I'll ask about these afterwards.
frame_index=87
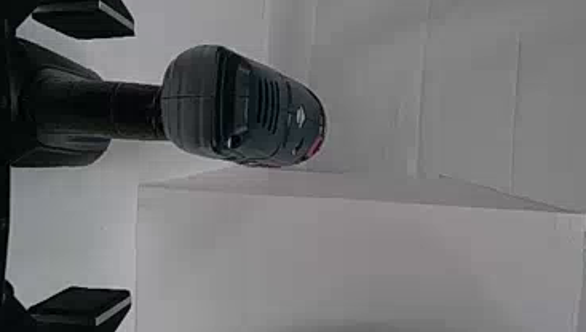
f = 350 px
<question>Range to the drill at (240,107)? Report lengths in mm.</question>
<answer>123</answer>
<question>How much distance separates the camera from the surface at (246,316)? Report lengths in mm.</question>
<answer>326</answer>
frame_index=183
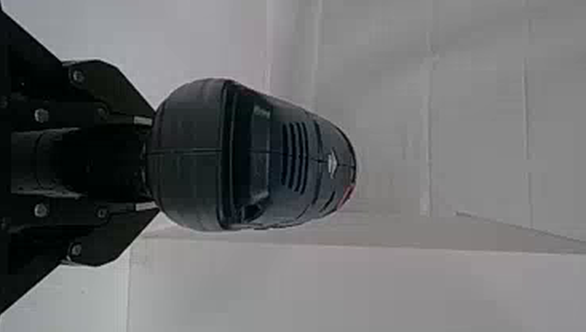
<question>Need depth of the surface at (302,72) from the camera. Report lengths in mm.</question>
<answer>868</answer>
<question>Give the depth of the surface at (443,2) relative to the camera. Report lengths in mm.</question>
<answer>846</answer>
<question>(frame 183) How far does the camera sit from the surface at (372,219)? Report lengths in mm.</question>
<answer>444</answer>
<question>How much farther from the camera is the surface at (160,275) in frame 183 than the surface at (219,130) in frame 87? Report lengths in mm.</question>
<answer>164</answer>
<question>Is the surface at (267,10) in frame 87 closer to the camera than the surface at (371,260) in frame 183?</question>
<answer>No</answer>
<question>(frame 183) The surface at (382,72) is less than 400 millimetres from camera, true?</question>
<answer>No</answer>
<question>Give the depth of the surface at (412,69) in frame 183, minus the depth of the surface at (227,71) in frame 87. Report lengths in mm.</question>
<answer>722</answer>
